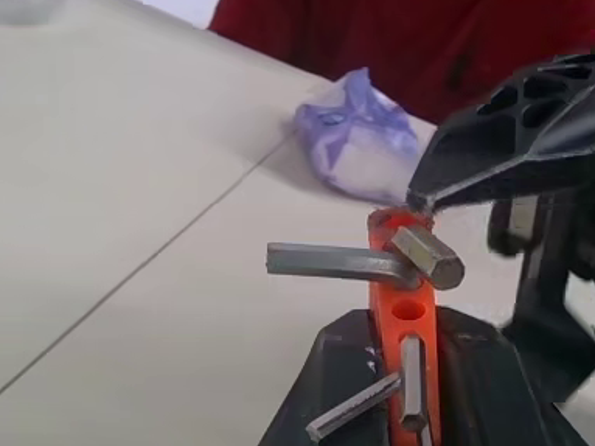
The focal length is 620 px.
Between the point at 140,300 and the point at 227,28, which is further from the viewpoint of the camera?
the point at 227,28

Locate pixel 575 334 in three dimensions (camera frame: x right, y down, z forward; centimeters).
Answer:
(7.3, 2.9, 15.3)

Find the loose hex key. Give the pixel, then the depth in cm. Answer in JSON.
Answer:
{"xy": [350, 263], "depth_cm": 8.6}

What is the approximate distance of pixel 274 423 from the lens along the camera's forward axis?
0.069m

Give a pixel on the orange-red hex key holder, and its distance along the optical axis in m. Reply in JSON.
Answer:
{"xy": [403, 327], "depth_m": 0.080}

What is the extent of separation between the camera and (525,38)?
0.713m

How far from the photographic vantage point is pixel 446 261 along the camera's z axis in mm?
83

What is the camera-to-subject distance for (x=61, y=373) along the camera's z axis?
24.9 centimetres

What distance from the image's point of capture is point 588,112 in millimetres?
118

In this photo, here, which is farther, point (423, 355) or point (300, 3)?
point (300, 3)

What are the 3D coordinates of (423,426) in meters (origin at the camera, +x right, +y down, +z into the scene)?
(0.015, 0.024, 0.069)

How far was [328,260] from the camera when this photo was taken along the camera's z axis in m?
0.086

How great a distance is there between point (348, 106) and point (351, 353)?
15.08 inches

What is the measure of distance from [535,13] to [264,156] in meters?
0.419

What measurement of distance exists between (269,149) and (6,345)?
27.4cm

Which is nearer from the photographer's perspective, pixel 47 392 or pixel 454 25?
pixel 47 392

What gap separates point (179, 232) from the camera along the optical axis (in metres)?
0.360

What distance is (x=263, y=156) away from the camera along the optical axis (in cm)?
47.6
